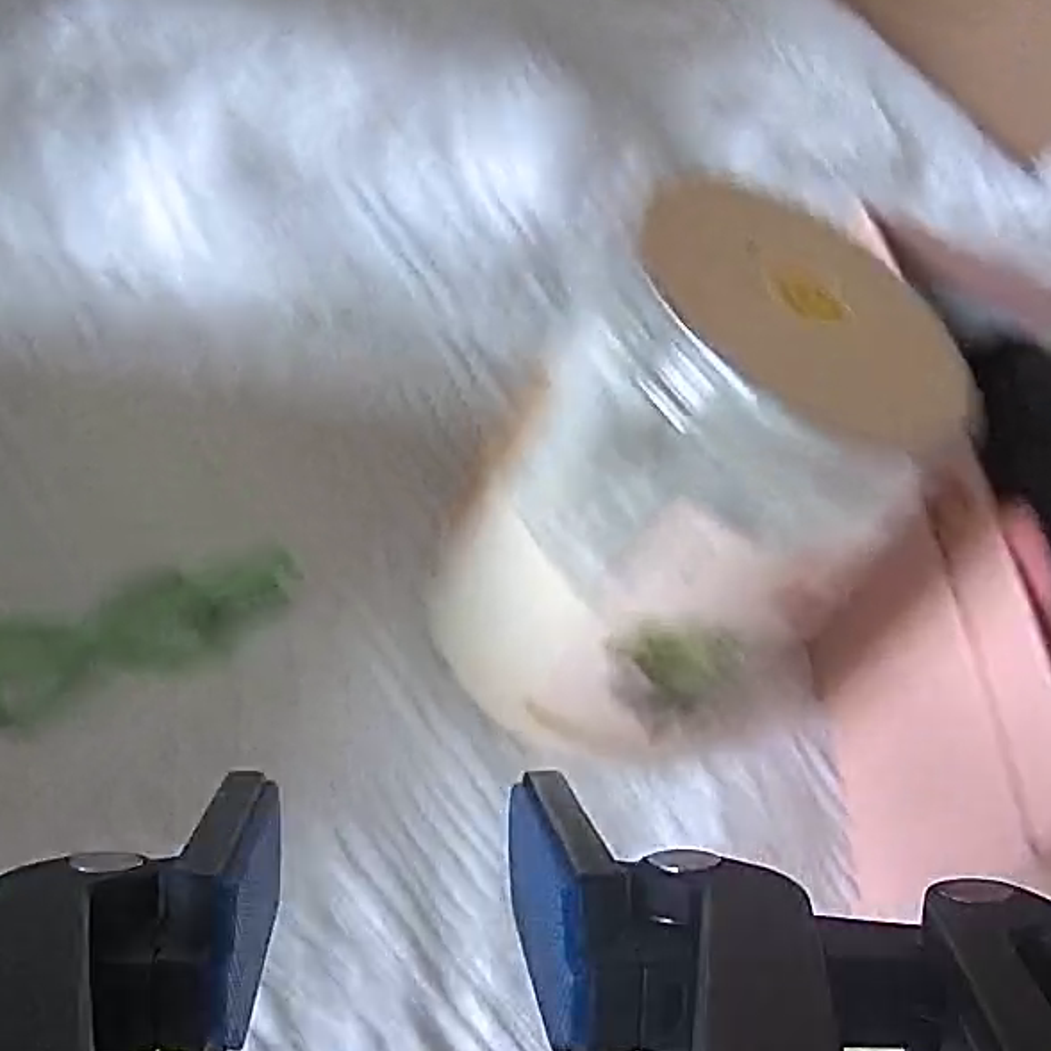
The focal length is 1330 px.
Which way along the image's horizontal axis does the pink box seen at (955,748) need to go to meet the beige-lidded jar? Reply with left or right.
Left
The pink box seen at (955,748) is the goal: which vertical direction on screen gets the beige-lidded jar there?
Down
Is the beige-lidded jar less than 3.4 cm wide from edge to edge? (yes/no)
No
